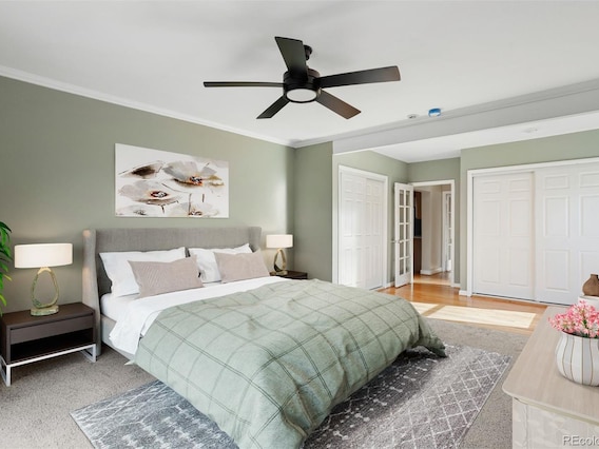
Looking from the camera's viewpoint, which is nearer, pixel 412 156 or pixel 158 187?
pixel 158 187

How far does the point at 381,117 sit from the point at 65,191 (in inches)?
140

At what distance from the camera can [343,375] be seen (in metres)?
2.02

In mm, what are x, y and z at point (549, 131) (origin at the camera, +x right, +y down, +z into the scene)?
(3432, -1280, 4704)

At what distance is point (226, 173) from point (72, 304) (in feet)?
7.62

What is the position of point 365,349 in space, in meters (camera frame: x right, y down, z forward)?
(0.44, 0.84, 2.27)

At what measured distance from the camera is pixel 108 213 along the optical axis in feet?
11.5

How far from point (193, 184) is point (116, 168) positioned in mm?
904

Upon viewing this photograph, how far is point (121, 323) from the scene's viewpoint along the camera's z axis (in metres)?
2.70

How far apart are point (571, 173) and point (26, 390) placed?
21.9 ft

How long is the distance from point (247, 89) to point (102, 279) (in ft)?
7.81

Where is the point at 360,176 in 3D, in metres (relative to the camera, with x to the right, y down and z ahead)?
(1.03, -0.82, 5.81)

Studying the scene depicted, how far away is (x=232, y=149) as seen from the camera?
4.66 meters

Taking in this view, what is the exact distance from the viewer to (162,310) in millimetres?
2560

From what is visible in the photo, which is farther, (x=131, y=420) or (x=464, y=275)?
(x=464, y=275)

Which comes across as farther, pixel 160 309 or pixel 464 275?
pixel 464 275

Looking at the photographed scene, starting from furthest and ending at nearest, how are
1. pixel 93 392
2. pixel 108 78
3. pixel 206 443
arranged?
pixel 108 78 → pixel 93 392 → pixel 206 443

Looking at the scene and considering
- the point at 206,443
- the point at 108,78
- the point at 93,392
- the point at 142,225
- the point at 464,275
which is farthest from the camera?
the point at 464,275

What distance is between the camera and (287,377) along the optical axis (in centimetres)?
177

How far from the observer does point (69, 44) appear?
2.49 m

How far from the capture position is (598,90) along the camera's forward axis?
320 centimetres

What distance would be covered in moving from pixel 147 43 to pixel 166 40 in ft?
0.52

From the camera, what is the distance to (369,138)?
15.7 feet
